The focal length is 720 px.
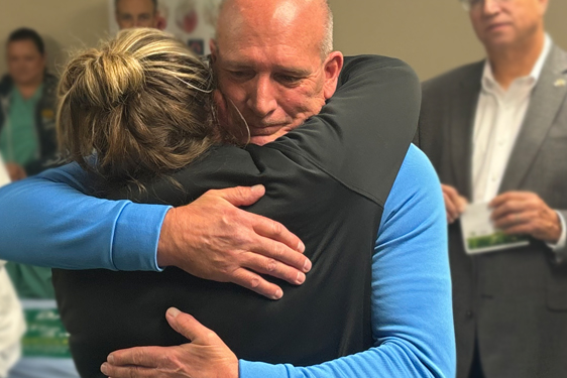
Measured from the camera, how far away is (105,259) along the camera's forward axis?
1.03 metres

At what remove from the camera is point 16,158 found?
2129mm

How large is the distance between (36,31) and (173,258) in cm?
132

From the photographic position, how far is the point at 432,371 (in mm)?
1089

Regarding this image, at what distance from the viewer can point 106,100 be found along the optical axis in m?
1.08

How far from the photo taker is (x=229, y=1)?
126cm

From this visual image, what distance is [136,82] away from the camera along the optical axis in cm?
107

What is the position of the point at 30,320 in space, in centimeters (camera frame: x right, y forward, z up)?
(-76, 214, -40)

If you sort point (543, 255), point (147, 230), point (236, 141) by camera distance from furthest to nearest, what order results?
point (543, 255)
point (236, 141)
point (147, 230)

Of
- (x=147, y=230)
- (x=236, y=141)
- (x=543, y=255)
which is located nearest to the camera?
(x=147, y=230)

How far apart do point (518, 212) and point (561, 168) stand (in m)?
0.15

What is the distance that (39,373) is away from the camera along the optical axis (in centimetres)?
215

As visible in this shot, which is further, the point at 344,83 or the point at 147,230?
the point at 344,83

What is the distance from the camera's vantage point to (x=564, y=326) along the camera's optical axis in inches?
75.6

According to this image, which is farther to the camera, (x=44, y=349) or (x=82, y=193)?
(x=44, y=349)

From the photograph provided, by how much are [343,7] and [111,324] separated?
1.17 meters

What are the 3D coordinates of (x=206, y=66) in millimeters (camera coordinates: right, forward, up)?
(-128, 1196, 204)

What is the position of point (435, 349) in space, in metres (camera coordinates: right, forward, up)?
(0.23, 1.10, -0.24)

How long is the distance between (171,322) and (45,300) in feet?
4.02

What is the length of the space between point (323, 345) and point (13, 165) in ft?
4.54

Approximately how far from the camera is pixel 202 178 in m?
1.06

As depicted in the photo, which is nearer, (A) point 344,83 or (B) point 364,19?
(A) point 344,83

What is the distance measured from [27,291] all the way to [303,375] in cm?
136
